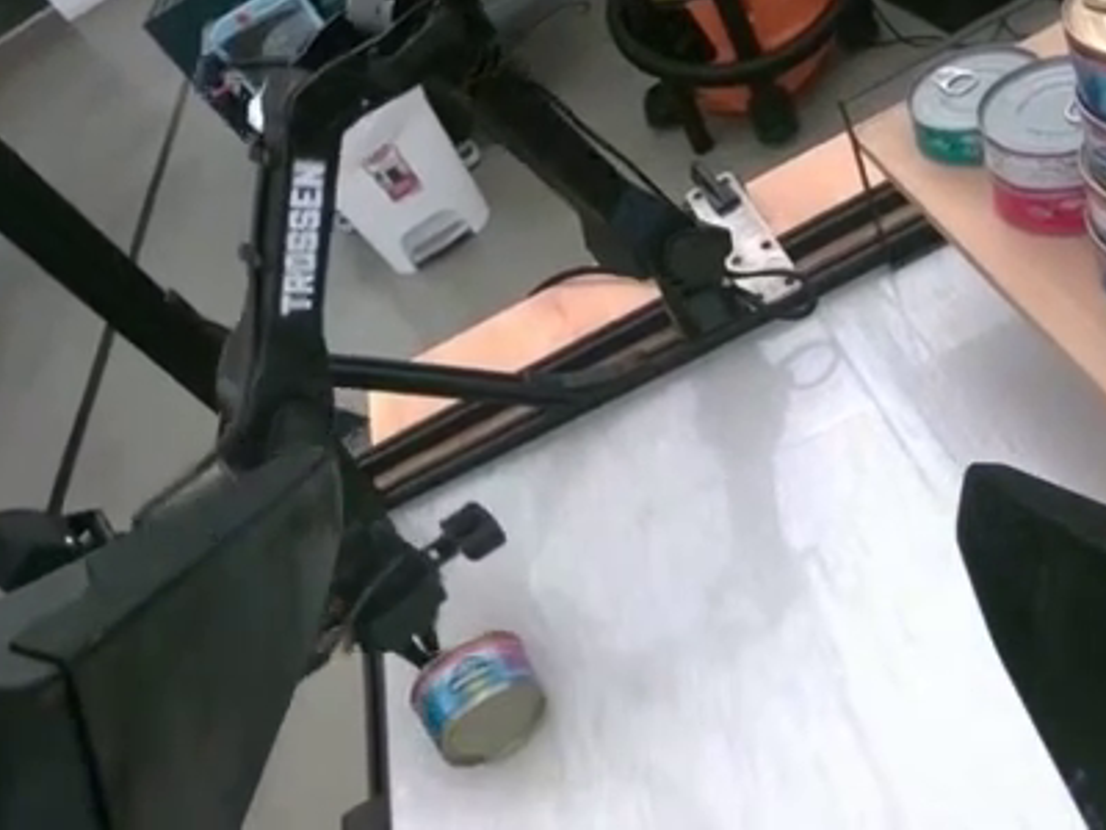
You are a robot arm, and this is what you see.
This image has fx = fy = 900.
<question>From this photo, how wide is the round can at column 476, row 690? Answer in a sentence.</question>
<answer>Measured across, the round can at column 476, row 690 comes to 81 mm.</answer>
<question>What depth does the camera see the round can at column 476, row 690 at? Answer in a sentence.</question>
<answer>The estimated depth of the round can at column 476, row 690 from the camera is 595 mm.</answer>
